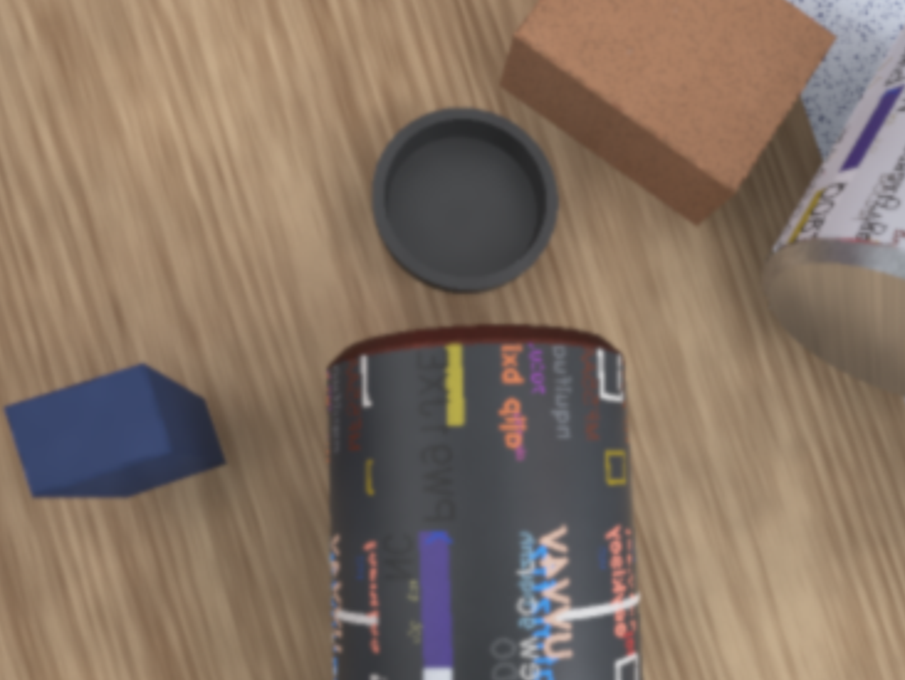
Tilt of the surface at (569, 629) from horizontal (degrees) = 21°
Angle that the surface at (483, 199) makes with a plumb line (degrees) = 90°
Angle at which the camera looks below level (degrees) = 78°
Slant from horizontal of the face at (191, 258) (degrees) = 0°
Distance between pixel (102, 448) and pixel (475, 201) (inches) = 5.1 inches
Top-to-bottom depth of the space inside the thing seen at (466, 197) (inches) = 0.4 inches
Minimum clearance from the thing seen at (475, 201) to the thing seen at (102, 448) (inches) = 2.6 inches
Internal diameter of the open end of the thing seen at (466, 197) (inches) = 1.8 inches
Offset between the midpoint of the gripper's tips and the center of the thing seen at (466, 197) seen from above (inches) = 4.8 inches
